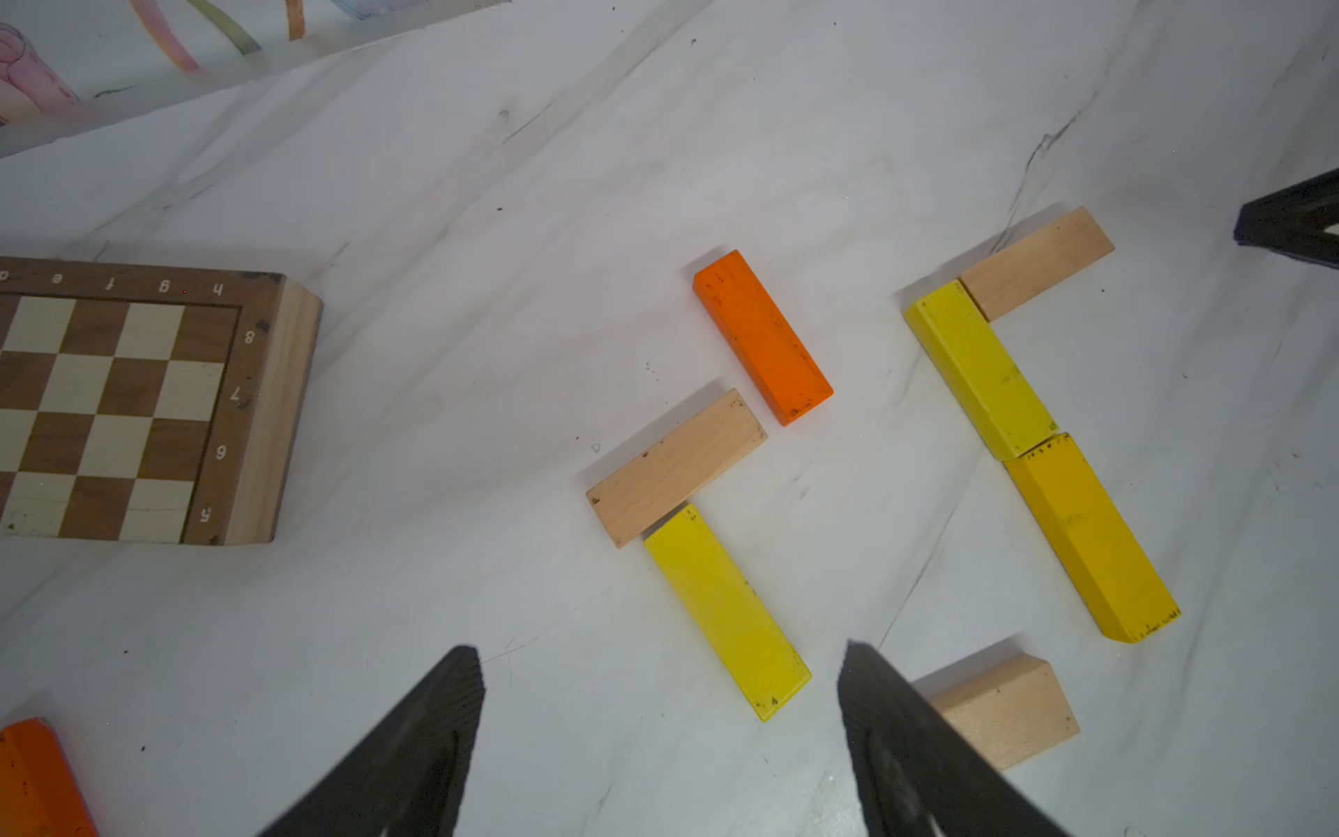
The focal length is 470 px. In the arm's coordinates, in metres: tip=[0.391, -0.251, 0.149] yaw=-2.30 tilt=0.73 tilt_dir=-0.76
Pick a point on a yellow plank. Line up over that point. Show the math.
Yellow plank: at (724, 609)
Going straight down, the gripper lands at: (655, 597)
Error right in the picture ≈ 0.031 m
Error up in the picture ≈ -0.003 m
Picture right, in the arm's axes = (cos(yaw), sin(yaw)) = (cos(-2.30), sin(-2.30)) = (-0.666, -0.746)
Picture up, in the arm's axes = (-sin(yaw), cos(yaw)) = (0.746, -0.666)
Move = error right × picture right + error up × picture up = 0.031 × (-0.666, -0.746) + (-0.003) × (0.746, -0.666) = (-0.023, -0.021) m
Target = tip + move = (0.391, -0.251) + (-0.023, -0.021) = (0.368, -0.272) m
Length of the move = √((-0.023)² + (-0.021)²) = 0.031 m
Lined up before moving (within 0.02 m)? 0.031 ≥ 0.02, so no
